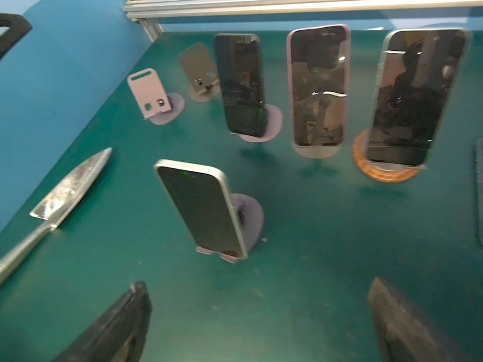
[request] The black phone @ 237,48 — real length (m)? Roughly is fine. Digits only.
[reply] 0.14
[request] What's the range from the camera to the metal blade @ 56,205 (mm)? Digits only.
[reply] 431
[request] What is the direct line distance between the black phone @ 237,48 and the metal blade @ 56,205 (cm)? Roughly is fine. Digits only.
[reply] 41
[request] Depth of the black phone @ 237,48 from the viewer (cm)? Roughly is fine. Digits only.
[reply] 33
